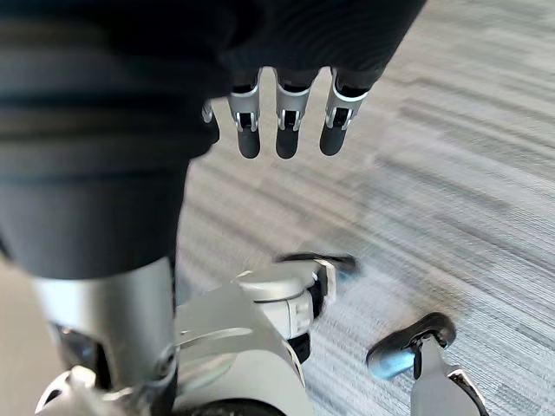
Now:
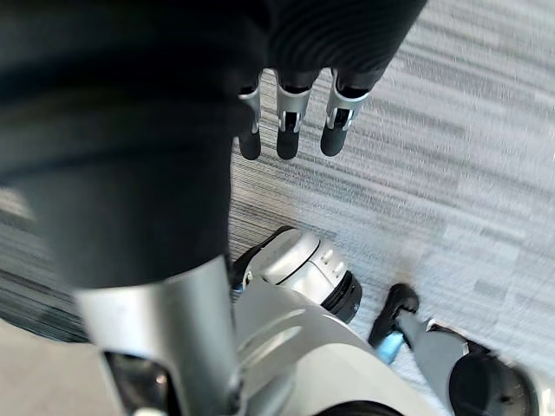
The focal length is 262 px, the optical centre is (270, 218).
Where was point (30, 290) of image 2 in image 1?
hidden
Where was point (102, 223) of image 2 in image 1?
on the gripper
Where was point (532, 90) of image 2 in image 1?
out of view
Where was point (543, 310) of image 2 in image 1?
out of view
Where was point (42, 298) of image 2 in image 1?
hidden
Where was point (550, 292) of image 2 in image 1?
out of view
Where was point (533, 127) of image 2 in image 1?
out of view
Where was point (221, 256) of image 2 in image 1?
on the gripper
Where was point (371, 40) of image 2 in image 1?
on the gripper
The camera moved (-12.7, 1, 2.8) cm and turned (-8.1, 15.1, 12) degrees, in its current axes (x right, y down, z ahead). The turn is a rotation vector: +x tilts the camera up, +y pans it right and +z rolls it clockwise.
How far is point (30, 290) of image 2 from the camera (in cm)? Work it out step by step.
Same point in image 1: hidden, so can't triangulate
Depth ≈ 58.5 cm
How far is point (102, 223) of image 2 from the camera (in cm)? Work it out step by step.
Same point in image 1: it moves with the camera, so can't triangulate
Depth ≈ 5.2 cm
